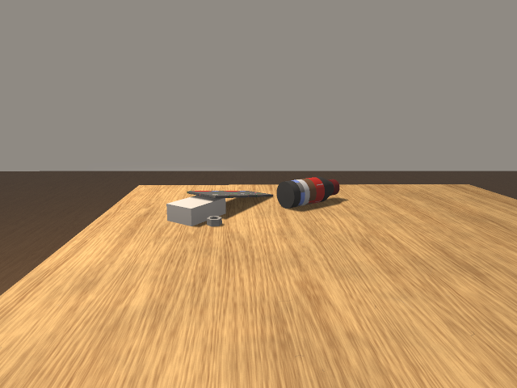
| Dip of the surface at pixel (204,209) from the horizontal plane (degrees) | 89 |
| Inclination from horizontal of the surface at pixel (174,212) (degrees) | 90 |
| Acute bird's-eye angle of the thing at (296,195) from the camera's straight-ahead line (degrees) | 54 |
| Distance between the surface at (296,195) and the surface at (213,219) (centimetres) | 16 |
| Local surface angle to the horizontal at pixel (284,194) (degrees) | 90 |
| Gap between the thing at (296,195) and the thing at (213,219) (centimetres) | 13 |
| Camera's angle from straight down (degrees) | 77 |
